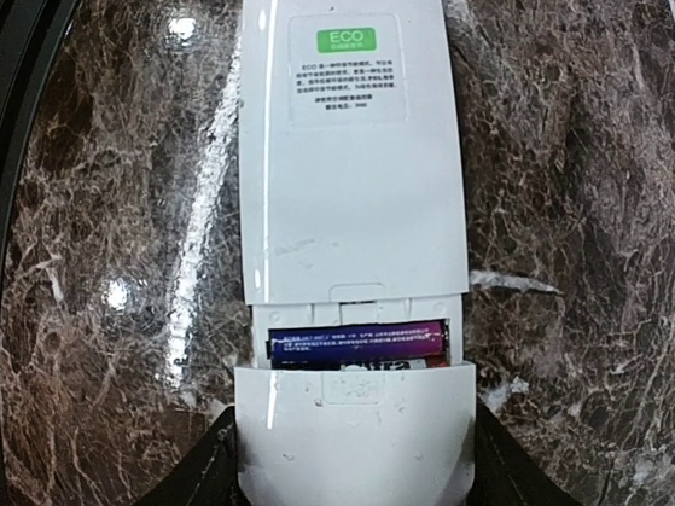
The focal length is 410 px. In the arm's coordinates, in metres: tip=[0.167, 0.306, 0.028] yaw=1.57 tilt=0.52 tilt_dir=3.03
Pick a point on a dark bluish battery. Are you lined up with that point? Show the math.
Dark bluish battery: pixel (314, 345)
Where the gripper would land: (354, 427)
Gap right in the picture: about -0.009 m
Gap up in the picture: about 0.021 m
Picture right, in the arm's axes = (cos(yaw), sin(yaw)) = (cos(1.57), sin(1.57)) = (0.001, 1.000)
Picture up, in the arm's axes = (-sin(yaw), cos(yaw)) = (-1.000, 0.001)
Move = gap right * picture right + gap up * picture up = -0.009 * (0.001, 1.000) + 0.021 * (-1.000, 0.001) = (-0.021, -0.009) m
Target = tip + move = (0.167, 0.306) + (-0.021, -0.009) = (0.146, 0.297) m
Length of the move = sqrt((-0.021)^2 + (-0.009)^2) = 0.023 m
Lined up (within 0.02 m)? 0.023 >= 0.02, so no
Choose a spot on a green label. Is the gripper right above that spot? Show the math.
Green label: pixel (333, 40)
Where the gripper would land: (354, 427)
Gap right in the picture: about -0.005 m
Gap up in the picture: about 0.096 m
Picture right, in the arm's axes = (cos(yaw), sin(yaw)) = (cos(1.57), sin(1.57)) = (0.001, 1.000)
Picture up, in the arm's axes = (-sin(yaw), cos(yaw)) = (-1.000, 0.001)
Move = gap right * picture right + gap up * picture up = -0.005 * (0.001, 1.000) + 0.096 * (-1.000, 0.001) = (-0.096, -0.005) m
Target = tip + move = (0.167, 0.306) + (-0.096, -0.005) = (0.071, 0.301) m
Length of the move = sqrt((-0.096)^2 + (-0.005)^2) = 0.096 m
Lined up (within 0.02 m)? 0.096 >= 0.02, so no
